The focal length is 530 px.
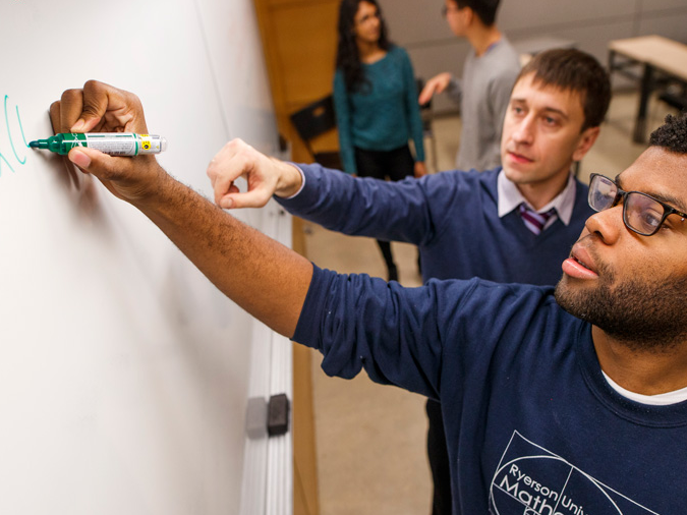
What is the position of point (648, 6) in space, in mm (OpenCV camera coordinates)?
(3314, -2718, 5596)

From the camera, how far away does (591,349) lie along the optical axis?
35.1 inches

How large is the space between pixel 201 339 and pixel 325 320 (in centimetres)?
25

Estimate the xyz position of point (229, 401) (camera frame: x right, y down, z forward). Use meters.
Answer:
(-0.23, 0.30, 1.09)

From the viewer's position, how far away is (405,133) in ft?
10.1

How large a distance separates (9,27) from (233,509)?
2.73 feet

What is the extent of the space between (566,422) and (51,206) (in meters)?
0.80

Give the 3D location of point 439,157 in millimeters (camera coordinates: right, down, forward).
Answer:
(952, -989, 5188)

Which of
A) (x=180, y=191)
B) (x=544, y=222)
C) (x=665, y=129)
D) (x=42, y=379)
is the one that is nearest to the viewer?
(x=42, y=379)

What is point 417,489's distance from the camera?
229 cm

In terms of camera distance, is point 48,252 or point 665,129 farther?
point 665,129

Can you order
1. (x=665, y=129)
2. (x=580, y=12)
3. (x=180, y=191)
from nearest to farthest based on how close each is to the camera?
(x=180, y=191) < (x=665, y=129) < (x=580, y=12)

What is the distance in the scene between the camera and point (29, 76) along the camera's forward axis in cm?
54

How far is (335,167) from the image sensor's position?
4.20 meters

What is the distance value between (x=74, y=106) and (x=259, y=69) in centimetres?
273

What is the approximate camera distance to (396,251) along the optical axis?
155 inches

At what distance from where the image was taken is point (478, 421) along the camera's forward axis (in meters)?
0.94

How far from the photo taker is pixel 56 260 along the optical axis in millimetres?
540

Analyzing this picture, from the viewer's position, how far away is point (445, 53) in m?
5.70

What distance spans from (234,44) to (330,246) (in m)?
2.08

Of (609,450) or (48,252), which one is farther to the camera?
(609,450)

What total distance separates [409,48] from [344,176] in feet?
16.1

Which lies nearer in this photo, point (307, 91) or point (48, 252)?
point (48, 252)
